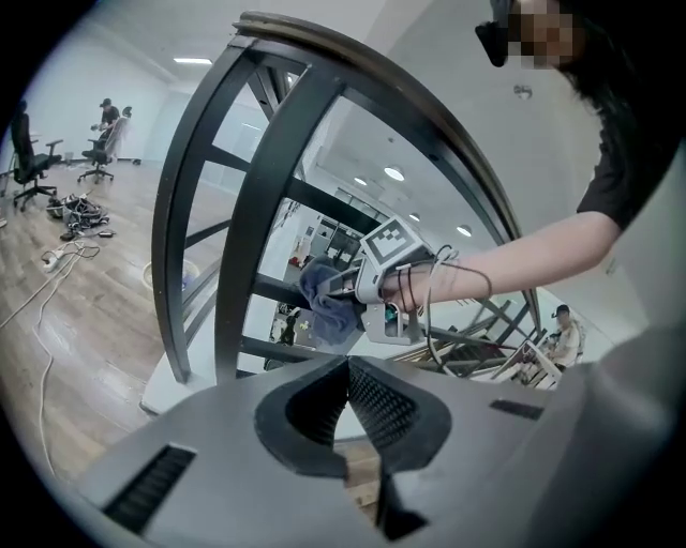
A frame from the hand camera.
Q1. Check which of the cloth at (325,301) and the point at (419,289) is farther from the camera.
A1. cloth at (325,301)

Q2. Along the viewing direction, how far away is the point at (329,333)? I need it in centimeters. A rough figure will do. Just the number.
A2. 26

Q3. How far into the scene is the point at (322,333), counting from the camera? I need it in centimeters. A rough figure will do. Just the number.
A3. 27

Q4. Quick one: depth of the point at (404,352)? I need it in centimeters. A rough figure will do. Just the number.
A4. 335

